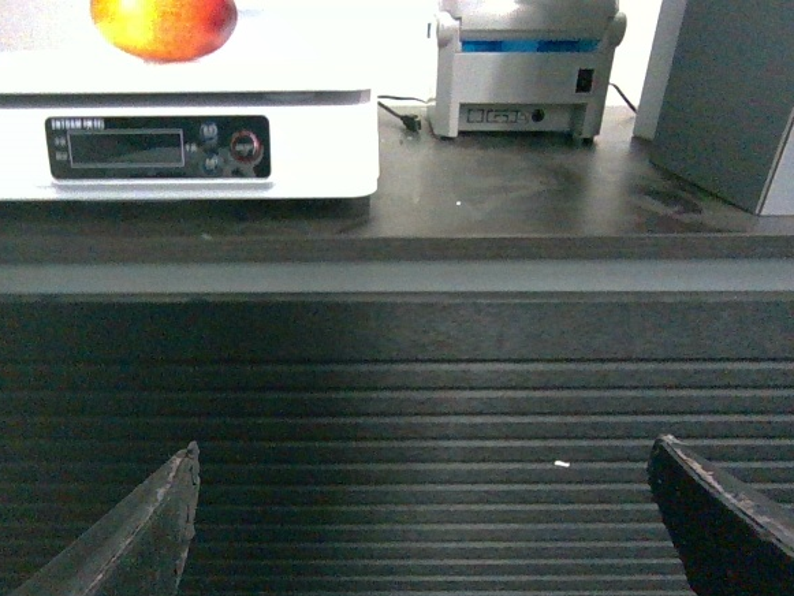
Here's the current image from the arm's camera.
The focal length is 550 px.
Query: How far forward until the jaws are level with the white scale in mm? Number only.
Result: 259
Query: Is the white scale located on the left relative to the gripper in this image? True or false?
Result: true
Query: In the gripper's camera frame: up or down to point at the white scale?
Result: up
